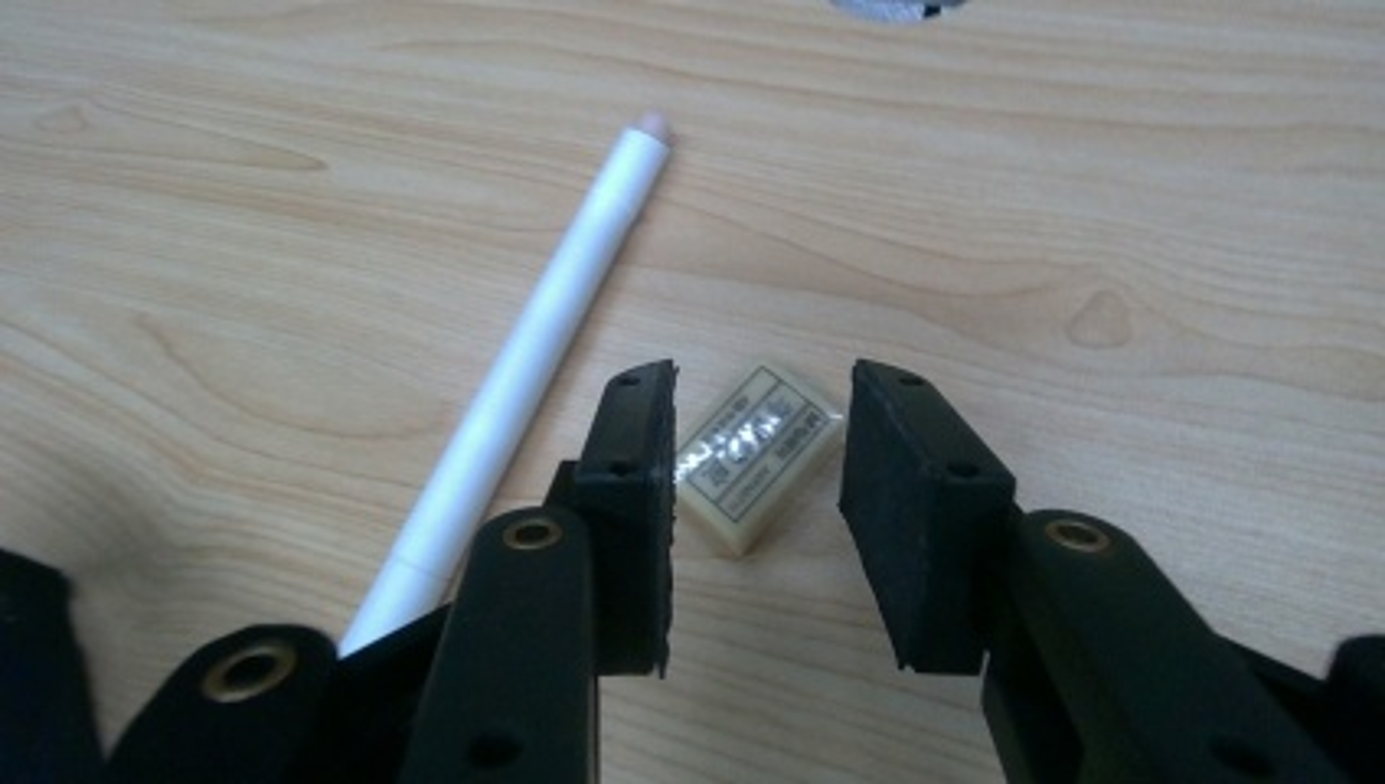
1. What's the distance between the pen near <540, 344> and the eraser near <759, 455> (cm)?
approx. 5.4 cm
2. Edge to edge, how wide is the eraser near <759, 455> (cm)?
approx. 2.0 cm
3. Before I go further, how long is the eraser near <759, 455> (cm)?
approx. 3.3 cm
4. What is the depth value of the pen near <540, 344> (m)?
approx. 0.153 m
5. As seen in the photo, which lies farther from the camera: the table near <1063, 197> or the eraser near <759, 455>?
the table
